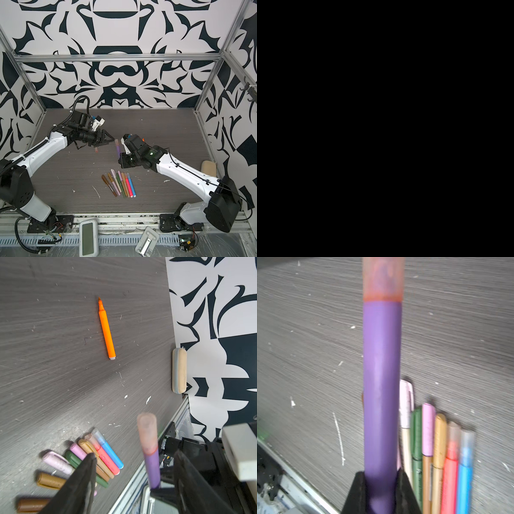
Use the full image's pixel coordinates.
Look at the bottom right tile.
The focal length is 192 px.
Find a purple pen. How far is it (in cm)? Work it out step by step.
Position in the image: (381, 391)
Endpoints: (363, 364), (400, 364)
Apparent span = 400 - 363 = 37 px
Real span ~ 1.4 cm
Distance from the camera = focal length * real span / apparent span = 192 * 1.4 / 37 = 7.3 cm
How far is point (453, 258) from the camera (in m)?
0.236
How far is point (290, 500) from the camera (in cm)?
35.0
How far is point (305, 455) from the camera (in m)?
0.337
